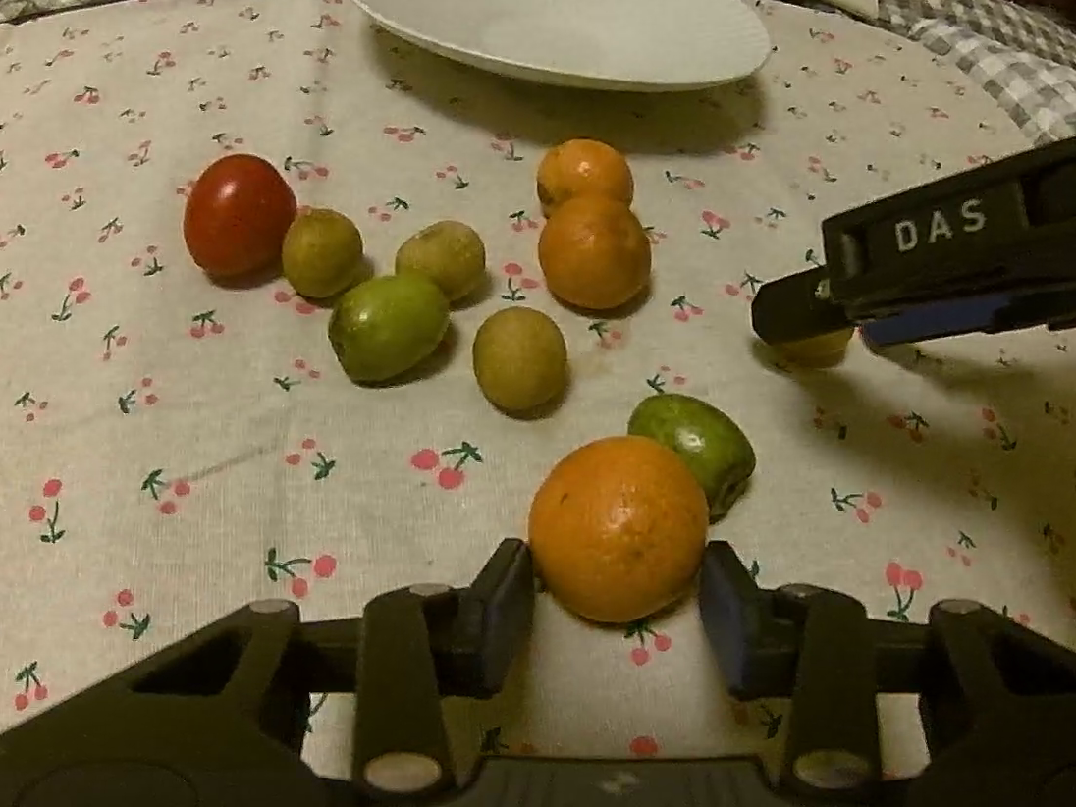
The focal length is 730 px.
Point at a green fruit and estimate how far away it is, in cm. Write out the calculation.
Location: (722, 458)
Endpoints: (652, 396), (740, 490)
Size in pixels = √((740 - 652)² + (490 - 396)²) = 129 px
Real size ≈ 3.4 cm
Depth = focal length × real size / size in pixels = 730 × 3.4 / 129 = 19.2 cm
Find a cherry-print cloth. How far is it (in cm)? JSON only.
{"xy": [94, 450], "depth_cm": 15.7}
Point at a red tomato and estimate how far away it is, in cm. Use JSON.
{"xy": [242, 205], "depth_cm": 19.1}
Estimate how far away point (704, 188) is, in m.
0.297
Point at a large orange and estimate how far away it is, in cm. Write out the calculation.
Location: (618, 520)
Endpoints: (543, 579), (695, 478)
Size in pixels = √((695 - 543)² + (579 - 478)²) = 182 px
Real size ≈ 3.9 cm
Depth = focal length × real size / size in pixels = 730 × 3.9 / 182 = 15.6 cm
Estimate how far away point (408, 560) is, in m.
0.163
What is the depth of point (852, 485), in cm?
21.0
